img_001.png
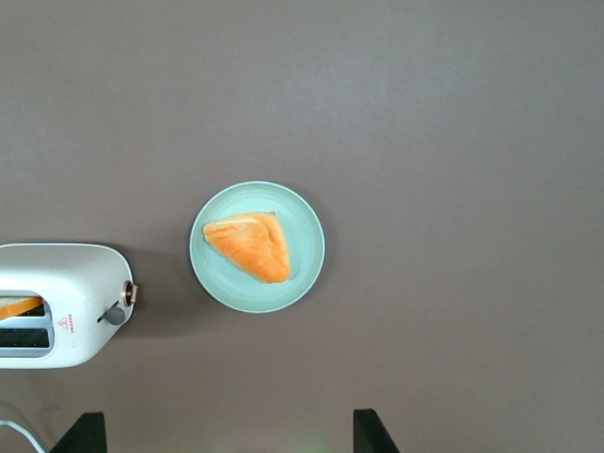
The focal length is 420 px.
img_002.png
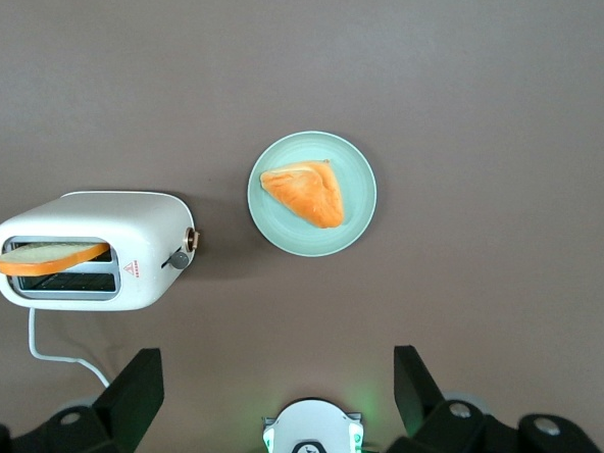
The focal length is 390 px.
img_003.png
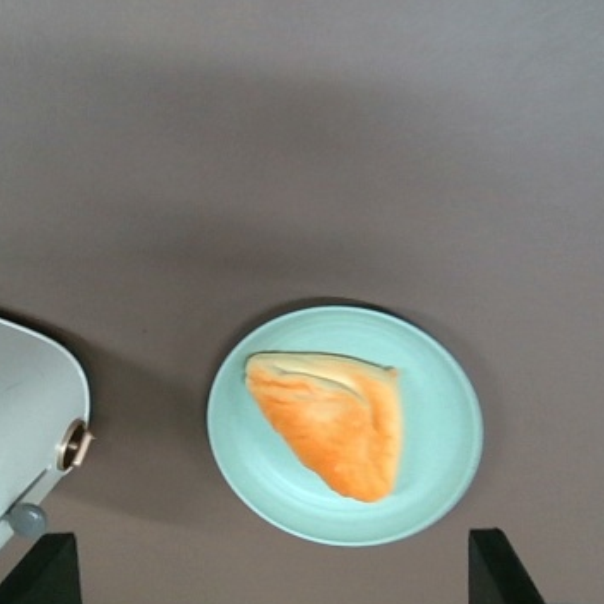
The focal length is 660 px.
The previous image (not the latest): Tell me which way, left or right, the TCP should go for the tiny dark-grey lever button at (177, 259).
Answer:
left
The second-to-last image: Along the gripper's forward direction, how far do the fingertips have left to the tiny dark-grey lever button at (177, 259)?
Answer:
36.1 cm
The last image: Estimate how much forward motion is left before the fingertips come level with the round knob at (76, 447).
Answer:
32.6 cm
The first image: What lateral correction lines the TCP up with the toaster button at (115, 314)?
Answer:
17.6 cm left
